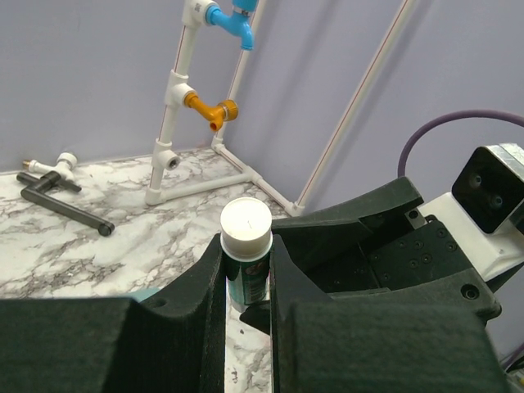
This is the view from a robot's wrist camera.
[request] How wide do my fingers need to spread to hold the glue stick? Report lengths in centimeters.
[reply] 1.7 centimeters
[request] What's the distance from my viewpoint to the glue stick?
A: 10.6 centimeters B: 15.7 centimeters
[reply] A: 10.6 centimeters
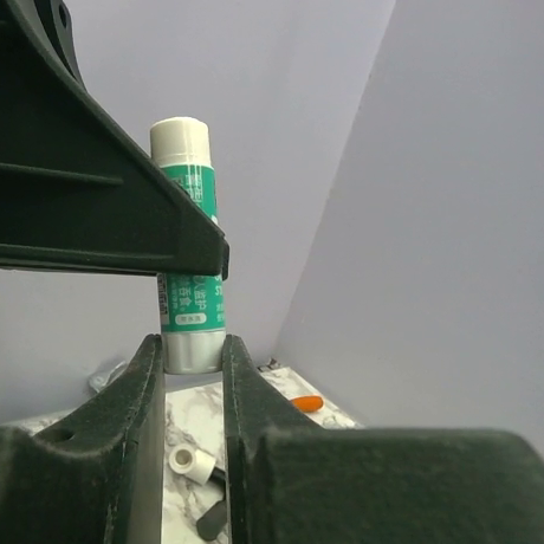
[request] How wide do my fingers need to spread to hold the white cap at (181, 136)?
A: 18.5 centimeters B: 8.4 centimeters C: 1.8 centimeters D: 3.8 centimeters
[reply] C: 1.8 centimeters
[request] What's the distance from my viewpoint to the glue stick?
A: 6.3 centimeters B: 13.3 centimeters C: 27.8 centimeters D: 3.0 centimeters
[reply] B: 13.3 centimeters
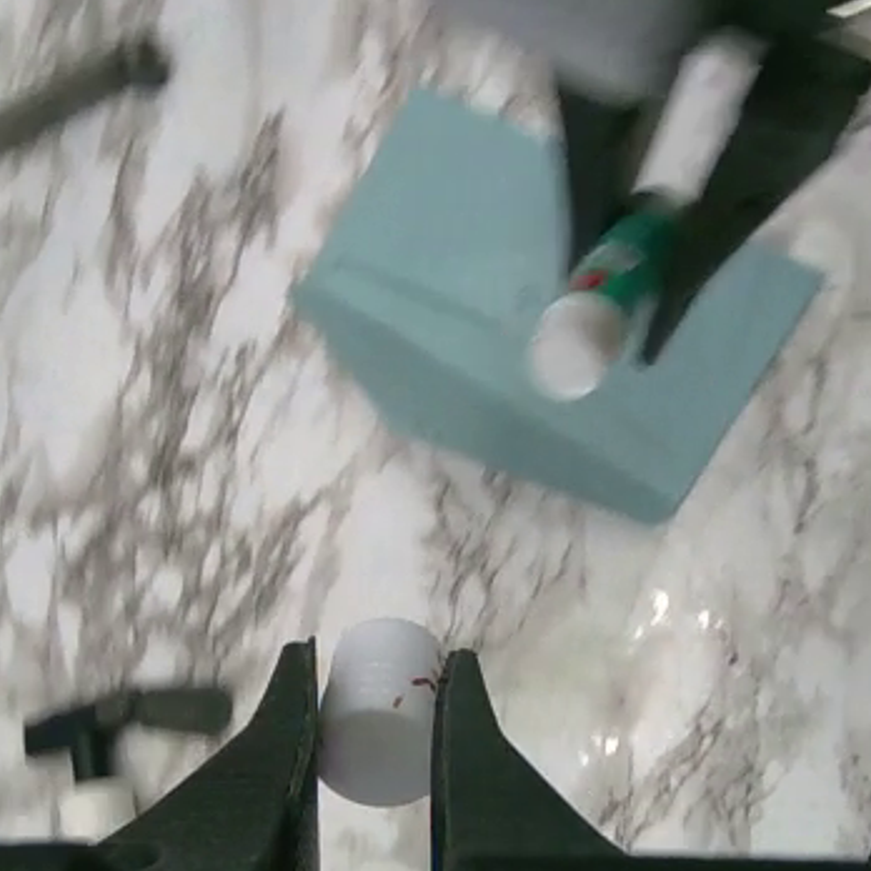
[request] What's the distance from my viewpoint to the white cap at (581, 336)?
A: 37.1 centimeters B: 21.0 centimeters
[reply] B: 21.0 centimeters
